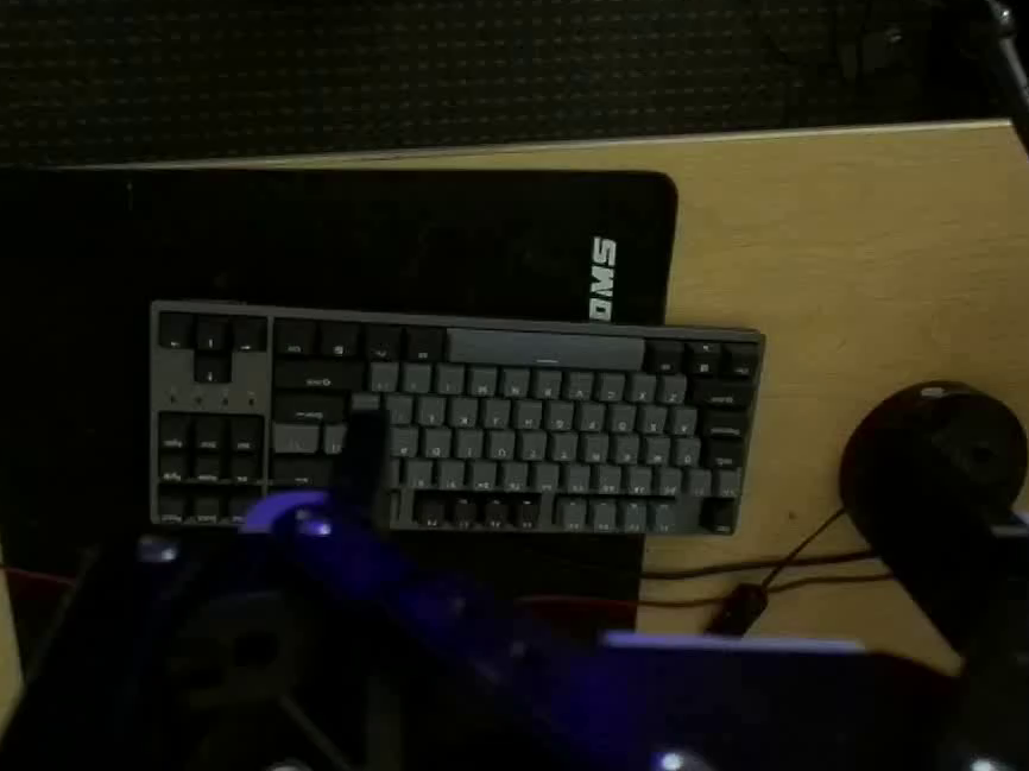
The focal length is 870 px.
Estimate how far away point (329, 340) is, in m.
0.489
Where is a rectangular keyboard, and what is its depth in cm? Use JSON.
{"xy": [567, 422], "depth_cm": 53.5}
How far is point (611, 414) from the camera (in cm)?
53.9
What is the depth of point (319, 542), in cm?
10.9
